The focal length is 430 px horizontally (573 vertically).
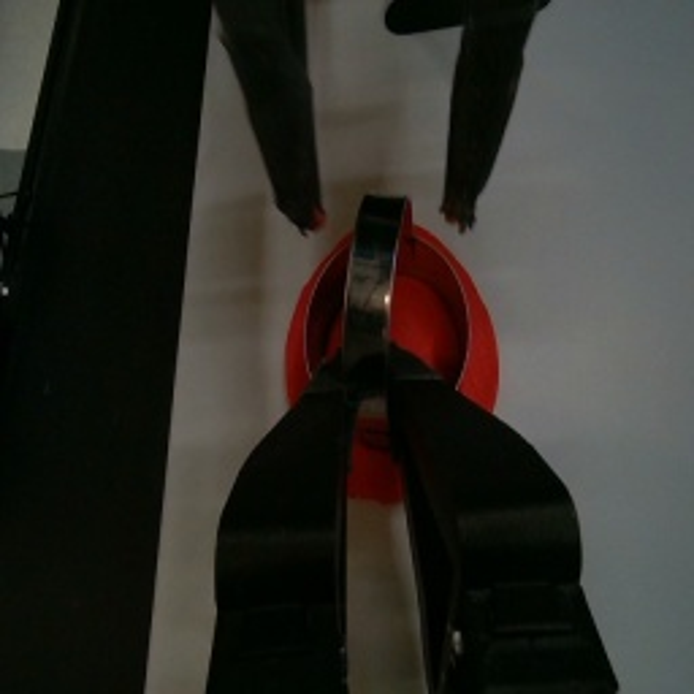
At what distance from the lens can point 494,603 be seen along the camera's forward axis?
70 millimetres

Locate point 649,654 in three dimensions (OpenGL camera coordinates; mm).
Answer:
(101, -76, -140)

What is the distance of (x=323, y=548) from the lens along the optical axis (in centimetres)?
7.1

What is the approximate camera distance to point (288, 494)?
8.0cm

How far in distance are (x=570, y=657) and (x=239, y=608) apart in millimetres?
52

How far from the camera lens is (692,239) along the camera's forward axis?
0.165 meters

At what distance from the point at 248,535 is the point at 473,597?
0.127ft

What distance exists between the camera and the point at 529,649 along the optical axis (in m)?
0.065

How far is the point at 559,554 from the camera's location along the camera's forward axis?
0.231 feet

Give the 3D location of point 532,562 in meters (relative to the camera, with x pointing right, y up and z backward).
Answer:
(0.031, -0.027, -0.070)

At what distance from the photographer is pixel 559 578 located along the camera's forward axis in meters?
0.071

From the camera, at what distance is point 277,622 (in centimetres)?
6.9

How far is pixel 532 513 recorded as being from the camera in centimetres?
7.2

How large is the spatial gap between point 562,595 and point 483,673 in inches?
0.69

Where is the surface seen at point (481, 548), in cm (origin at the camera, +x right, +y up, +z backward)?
(2.3, -2.5, -7.0)
